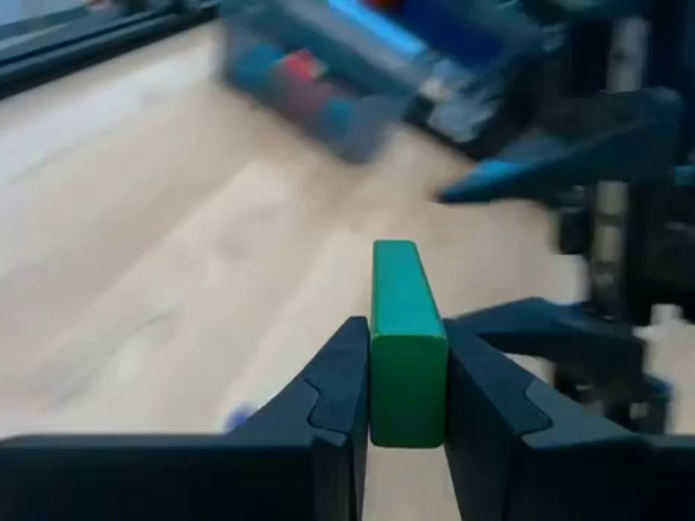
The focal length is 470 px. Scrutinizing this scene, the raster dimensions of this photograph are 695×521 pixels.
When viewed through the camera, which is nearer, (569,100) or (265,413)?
(265,413)

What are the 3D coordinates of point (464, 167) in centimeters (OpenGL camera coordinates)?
(14.1, 11.2, -56.5)

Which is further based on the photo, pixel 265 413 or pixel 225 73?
pixel 225 73

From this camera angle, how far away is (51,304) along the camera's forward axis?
0.848 feet

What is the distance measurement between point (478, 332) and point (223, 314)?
0.595 feet

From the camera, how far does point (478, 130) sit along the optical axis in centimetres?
56.4

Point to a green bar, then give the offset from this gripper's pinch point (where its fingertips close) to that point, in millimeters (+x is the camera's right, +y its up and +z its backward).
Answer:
(407,343), offset (-1, 5, 25)

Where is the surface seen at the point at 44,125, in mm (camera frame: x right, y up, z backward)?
(-219, 98, -340)

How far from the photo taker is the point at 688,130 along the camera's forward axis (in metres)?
0.159

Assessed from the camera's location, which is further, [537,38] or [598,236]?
[537,38]

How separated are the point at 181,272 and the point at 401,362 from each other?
0.825 ft

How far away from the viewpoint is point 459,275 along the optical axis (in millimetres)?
423

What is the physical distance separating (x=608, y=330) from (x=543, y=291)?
0.300 metres

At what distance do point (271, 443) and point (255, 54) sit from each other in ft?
1.524

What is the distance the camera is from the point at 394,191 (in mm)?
468

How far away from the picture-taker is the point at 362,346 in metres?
0.088

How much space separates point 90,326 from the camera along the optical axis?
260 millimetres

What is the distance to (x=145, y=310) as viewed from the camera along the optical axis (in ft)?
0.916
